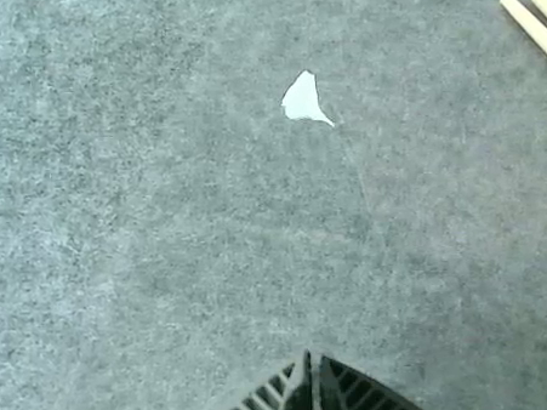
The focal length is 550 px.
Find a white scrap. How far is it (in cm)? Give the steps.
Pixel: (305, 98)
Opposite edges: (284, 112), (317, 99)
Apparent span = √((317 − 284)² + (112 − 99)²) = 35 px
Actual span ≈ 1.4 cm
Distance = focal length × actual span ÷ apparent span = 550 × 1.4 ÷ 35 = 22.0 cm
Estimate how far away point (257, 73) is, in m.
0.21
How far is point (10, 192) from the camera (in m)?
0.21
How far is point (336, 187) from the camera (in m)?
0.20
